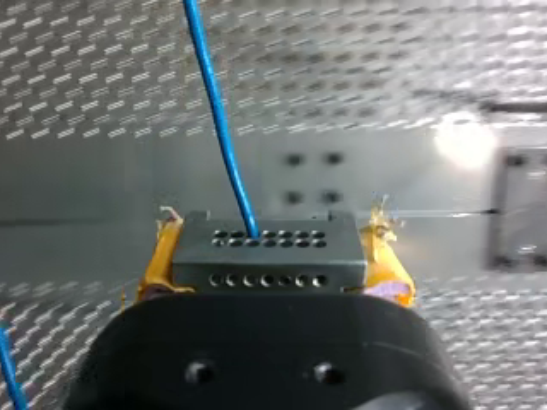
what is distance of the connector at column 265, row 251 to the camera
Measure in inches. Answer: About 4.5 in.
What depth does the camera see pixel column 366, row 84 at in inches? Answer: About 15.4 in.
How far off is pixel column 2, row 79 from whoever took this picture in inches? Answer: About 15.4 in.
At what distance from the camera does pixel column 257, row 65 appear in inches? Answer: About 15.3 in.
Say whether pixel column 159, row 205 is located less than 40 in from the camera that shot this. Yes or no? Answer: Yes.
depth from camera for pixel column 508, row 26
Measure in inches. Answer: About 15.1 in.
